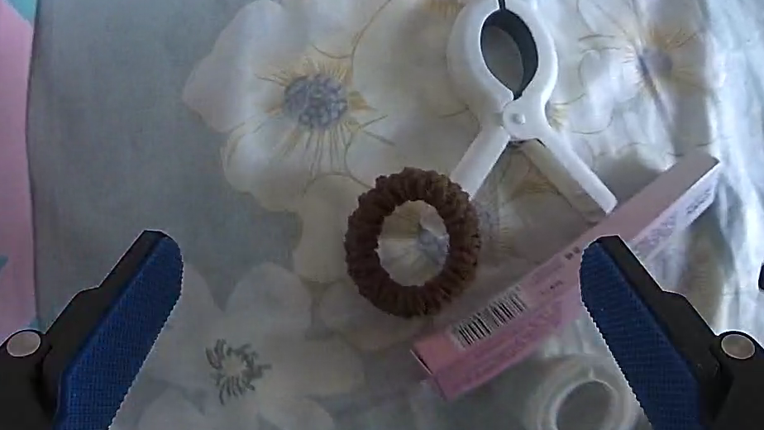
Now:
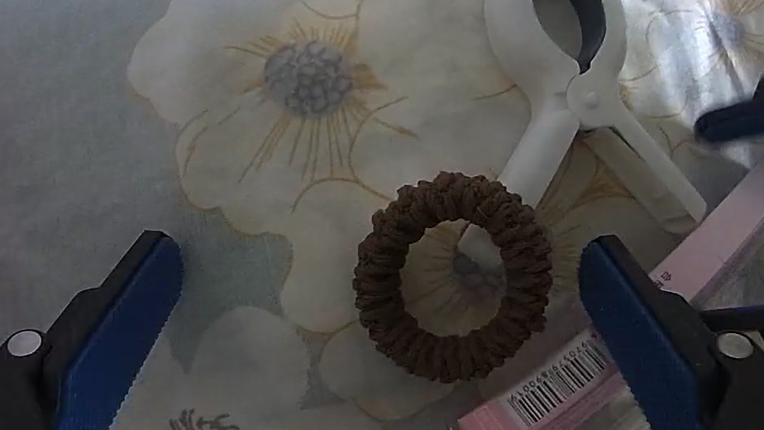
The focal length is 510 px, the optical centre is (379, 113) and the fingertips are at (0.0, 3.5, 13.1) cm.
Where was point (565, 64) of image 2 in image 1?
[503, 93]
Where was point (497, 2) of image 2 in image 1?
[455, 47]
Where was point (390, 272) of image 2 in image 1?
[370, 237]
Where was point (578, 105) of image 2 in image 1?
[511, 123]
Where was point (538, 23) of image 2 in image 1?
[484, 63]
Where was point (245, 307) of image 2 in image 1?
[266, 263]
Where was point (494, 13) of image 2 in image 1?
[452, 55]
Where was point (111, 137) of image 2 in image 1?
[168, 141]
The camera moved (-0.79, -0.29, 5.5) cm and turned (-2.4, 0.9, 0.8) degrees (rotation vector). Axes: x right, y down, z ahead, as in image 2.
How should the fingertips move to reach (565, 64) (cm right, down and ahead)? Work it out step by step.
In image 1: (503, 93)
Lens distortion: too large to triangulate
Estimated depth ≈ 13.2 cm
Right of the camera ≈ 5.1 cm
Down from the camera ≈ -1.3 cm
Offset = (right, down, depth) - fingertips = (5.1, -1.3, 13.2) - (0.0, 3.5, 13.1) = (5.1, -4.8, 0.1) cm
Between the fingers? no
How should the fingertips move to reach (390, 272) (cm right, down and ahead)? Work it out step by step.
In image 1: (370, 237)
Lens distortion: small
With the camera's turn undone = (370, 237) rotated by (2.4, -0.9, -0.8) degrees = (364, 215)
Parallax in y = 215 - 272 = -57 px
Pixels from centre = 215 - 113 = 102 px
Depth = (focal length · move down - pixels from centre · move ahead) / parallax = (510 · (-0.29) - 102 · 5.5) / (-57) = (-147.9 - 561) / (-57) = -708.9 / (-57) = 12.4 cm
Right of the camera = (x - centre x) · depth / focal length = (390 - 379) · 12.4 / 510 = 0.3 cm
Down from the camera = (y - centre y) · depth / focal length = (272 - 113) · 12.4 / 510 = 3.9 cm
Offset = (right, down, depth) - fingertips = (0.3, 3.9, 12.4) - (0.0, 3.5, 13.1) = (0.3, 0.4, -0.7) cm
Between the fingers? yes
